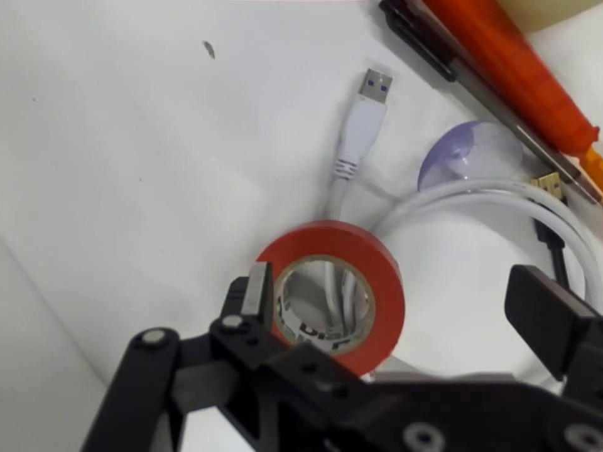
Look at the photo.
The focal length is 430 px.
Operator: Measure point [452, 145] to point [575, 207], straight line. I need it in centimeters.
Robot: 6.9 cm
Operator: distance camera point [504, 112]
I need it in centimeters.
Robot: 19.0 cm
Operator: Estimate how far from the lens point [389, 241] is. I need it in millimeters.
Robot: 201 mm
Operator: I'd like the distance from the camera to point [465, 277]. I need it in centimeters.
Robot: 20.6 cm
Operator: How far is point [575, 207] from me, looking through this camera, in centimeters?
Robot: 20.5 cm
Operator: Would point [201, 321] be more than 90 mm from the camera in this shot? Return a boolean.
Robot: true
